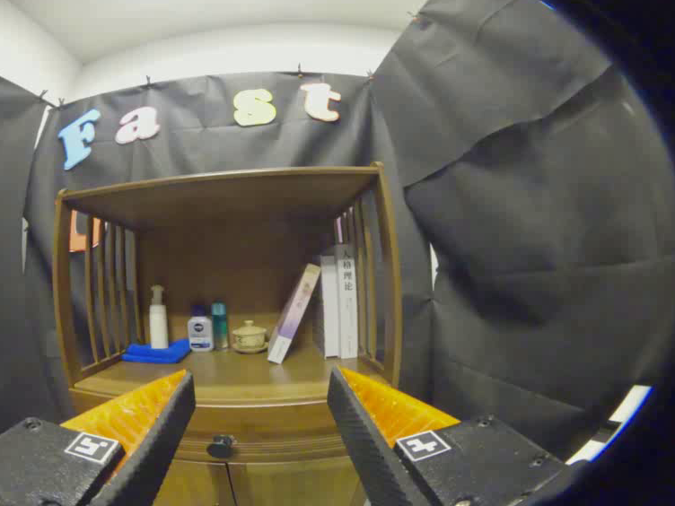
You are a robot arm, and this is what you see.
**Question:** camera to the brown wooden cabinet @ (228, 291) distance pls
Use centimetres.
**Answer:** About 68.7 centimetres

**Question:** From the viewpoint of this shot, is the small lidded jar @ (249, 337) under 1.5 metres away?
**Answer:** Yes

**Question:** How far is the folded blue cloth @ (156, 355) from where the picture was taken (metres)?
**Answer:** About 0.493 metres

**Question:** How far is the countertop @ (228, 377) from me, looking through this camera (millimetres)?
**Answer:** About 454 millimetres

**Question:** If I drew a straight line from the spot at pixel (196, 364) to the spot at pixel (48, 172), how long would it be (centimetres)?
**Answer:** About 126.2 centimetres

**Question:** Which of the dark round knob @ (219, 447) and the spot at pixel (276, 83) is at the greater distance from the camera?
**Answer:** The spot at pixel (276, 83)

